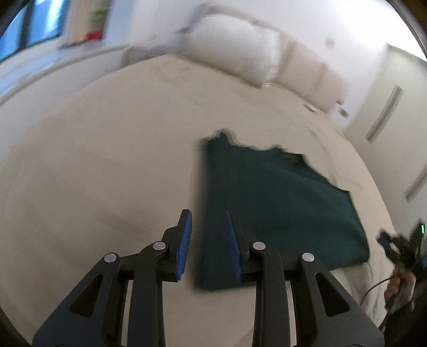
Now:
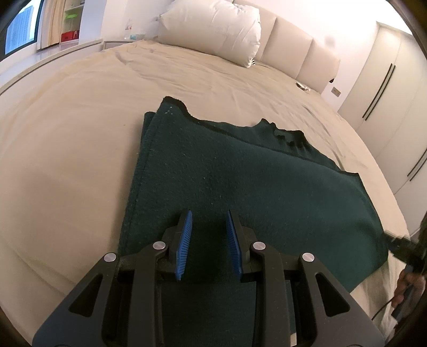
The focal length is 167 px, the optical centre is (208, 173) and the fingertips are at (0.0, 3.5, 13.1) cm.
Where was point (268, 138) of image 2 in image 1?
[273, 157]
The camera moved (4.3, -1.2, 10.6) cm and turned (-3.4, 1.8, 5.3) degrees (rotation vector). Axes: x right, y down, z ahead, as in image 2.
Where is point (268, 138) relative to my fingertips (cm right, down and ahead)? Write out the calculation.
Match in image 1: (273, 157)
Lens distortion: small
With the camera's turn undone = (273, 157) rotated by (3.4, -1.8, -5.3) degrees = (265, 141)
Disparity in x = 265 - 268 = -3 px, too small to triangulate
Depth by eye ≈ 25.4 cm
Right of the camera ≈ 9.7 cm
Down from the camera ≈ -5.6 cm
Offset = (right, down, depth) - fingertips = (9.7, -5.6, 25.4) - (0.0, 3.5, 13.1) = (9.7, -9.1, 12.3) cm
Between the fingers? no
